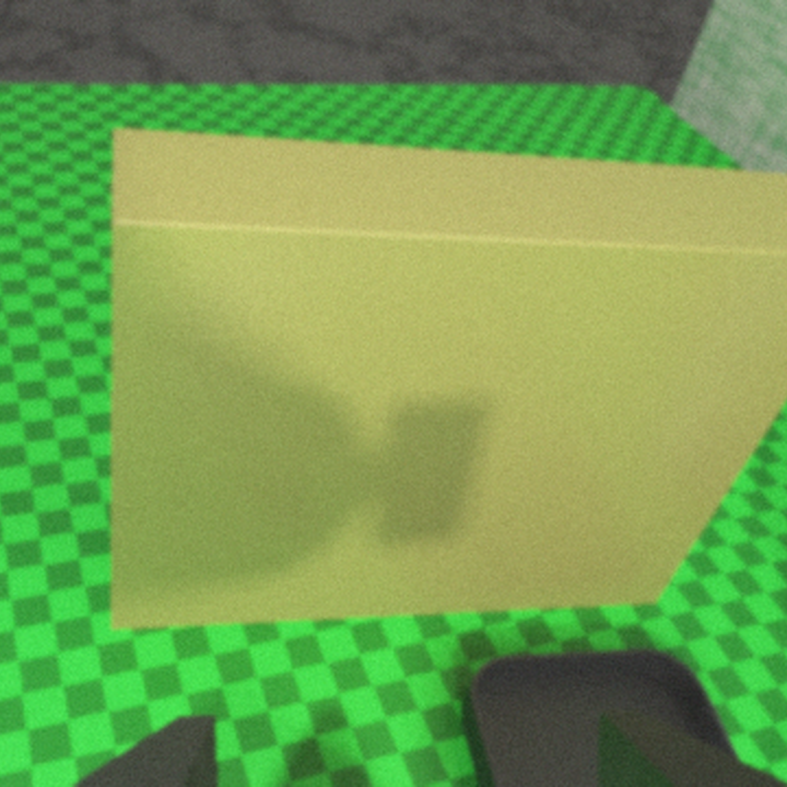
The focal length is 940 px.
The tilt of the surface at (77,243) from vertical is 90°.
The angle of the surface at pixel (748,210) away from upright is 90°.
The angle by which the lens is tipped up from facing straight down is 50°.
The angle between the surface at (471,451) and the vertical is 0°.
